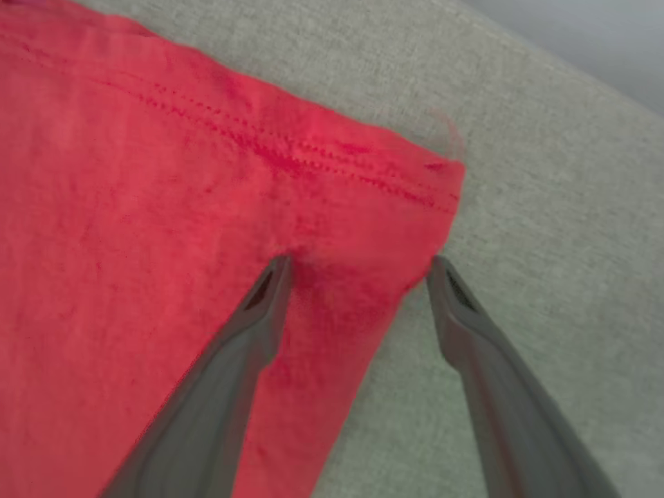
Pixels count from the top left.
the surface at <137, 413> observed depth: 11.5 centimetres
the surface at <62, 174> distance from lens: 11.8 centimetres
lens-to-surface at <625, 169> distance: 12.0 centimetres
